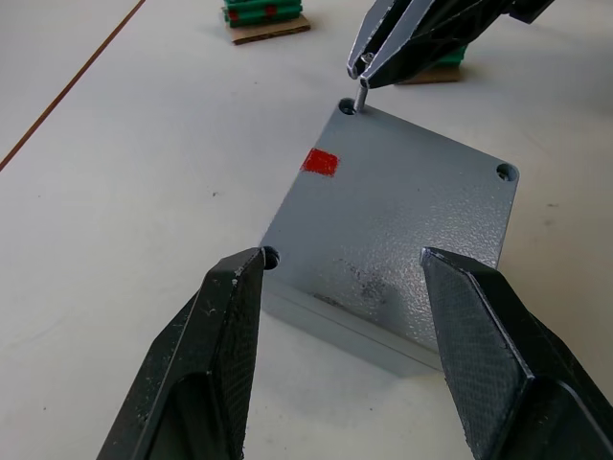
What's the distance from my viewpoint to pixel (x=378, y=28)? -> 0.129 m
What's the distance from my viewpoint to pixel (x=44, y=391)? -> 0.142 m
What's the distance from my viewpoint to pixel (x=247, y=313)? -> 0.077 m
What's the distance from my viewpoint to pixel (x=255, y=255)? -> 0.088 m
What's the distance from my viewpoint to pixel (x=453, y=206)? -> 0.127 m
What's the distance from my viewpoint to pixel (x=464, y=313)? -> 0.075 m
